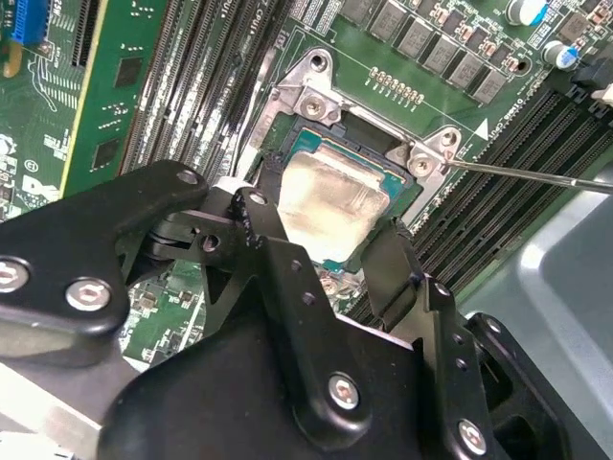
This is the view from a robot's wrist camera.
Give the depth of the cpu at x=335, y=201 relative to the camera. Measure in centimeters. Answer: Close to 14.8 cm.
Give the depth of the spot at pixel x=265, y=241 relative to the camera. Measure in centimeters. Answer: Close to 9.1 cm.
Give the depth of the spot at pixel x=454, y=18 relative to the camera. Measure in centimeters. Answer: Close to 11.9 cm.
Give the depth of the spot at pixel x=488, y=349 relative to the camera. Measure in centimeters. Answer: Close to 10.3 cm.
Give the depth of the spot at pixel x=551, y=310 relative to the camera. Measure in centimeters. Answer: Close to 14.9 cm.
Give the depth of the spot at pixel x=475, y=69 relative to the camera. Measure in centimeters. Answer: Close to 12.6 cm.
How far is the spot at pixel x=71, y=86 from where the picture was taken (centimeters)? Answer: About 13.3 cm.
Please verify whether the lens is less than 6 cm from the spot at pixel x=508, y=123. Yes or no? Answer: No
